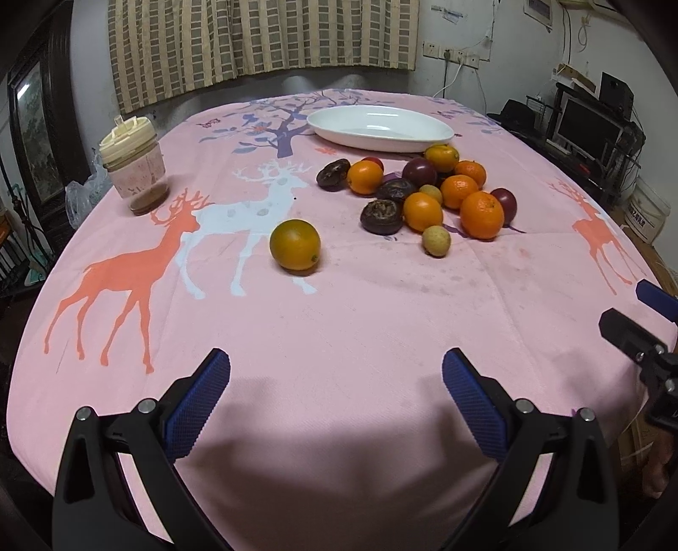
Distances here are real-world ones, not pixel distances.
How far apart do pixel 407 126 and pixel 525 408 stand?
518 mm

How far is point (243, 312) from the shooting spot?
17.2 centimetres

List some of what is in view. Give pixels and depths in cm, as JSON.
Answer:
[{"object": "tablecloth", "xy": [339, 305], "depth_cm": 17.5}, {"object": "white dish", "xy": [379, 129], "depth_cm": 42.8}]

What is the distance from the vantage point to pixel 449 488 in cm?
9.2

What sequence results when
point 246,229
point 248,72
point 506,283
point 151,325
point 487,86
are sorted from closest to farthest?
point 151,325, point 506,283, point 246,229, point 248,72, point 487,86

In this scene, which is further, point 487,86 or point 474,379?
point 487,86

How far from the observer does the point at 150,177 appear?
248 millimetres

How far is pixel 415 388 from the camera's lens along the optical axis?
0.13 m

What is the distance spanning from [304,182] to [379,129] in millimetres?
248

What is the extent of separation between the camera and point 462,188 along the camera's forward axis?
0.23m

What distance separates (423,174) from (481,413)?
247mm

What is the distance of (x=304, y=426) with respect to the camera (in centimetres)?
12.1

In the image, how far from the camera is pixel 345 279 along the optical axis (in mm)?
190

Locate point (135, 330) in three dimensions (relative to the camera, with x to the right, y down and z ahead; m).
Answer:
(-0.157, 0.041, 0.158)

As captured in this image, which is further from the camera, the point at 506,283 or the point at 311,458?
the point at 506,283

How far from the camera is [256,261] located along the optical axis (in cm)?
20.4

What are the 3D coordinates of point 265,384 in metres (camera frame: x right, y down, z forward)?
(-0.040, 0.061, 0.137)

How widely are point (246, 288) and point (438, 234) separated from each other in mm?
154
